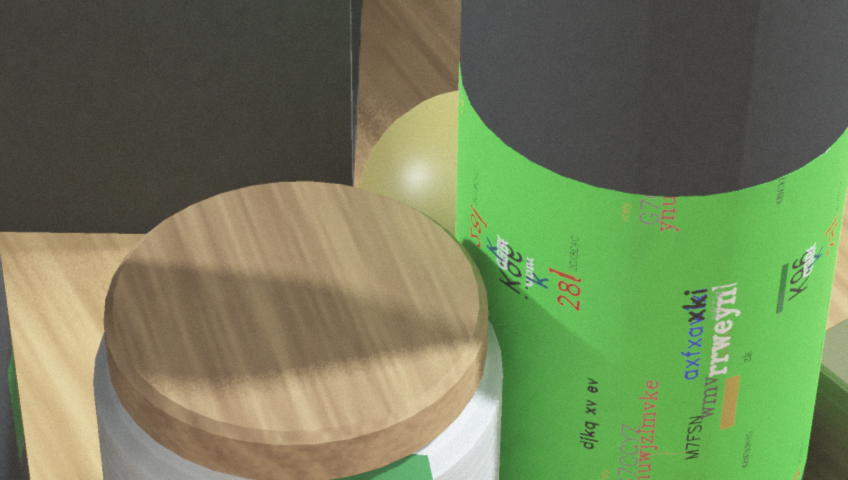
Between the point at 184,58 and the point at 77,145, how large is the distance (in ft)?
0.148

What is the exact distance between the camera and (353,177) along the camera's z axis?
778 mm

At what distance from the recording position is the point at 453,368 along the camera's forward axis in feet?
1.788

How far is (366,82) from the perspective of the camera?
0.821 metres

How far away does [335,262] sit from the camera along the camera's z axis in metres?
0.569

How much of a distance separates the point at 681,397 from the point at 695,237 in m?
0.047

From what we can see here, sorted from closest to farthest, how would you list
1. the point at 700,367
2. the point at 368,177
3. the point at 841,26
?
the point at 841,26 < the point at 700,367 < the point at 368,177

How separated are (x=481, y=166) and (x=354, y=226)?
1.27 inches

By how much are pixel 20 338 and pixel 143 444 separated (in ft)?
0.624

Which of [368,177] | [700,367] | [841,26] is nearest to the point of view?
[841,26]

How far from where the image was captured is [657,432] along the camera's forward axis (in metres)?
0.588

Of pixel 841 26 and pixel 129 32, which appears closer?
pixel 841 26

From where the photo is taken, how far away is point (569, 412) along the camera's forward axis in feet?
1.935

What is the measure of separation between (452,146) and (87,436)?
0.411 ft

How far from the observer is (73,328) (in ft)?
2.415

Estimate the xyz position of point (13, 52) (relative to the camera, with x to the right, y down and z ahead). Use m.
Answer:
(-0.113, -0.052, 0.722)

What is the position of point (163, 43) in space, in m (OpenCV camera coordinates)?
(-0.072, -0.054, 0.720)

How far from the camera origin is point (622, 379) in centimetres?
57.8

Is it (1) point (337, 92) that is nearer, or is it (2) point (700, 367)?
(2) point (700, 367)

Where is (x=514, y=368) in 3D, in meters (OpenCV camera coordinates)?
(0.020, 0.029, 0.593)

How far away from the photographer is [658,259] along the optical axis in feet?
1.816

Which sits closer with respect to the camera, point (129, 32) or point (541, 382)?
point (541, 382)

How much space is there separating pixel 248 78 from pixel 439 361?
0.659ft
